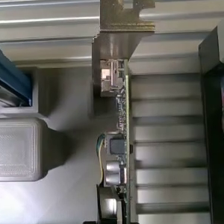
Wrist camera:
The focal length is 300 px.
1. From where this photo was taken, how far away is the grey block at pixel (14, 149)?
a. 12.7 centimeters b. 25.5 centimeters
a. 12.7 centimeters
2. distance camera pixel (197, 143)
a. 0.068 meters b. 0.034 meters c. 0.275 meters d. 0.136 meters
c. 0.275 meters
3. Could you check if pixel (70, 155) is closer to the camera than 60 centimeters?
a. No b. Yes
b. Yes
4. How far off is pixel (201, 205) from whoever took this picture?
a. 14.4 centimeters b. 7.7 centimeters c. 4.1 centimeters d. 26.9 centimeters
d. 26.9 centimeters
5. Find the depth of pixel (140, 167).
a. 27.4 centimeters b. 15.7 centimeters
a. 27.4 centimeters
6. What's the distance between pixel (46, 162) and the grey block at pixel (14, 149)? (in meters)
0.017 meters
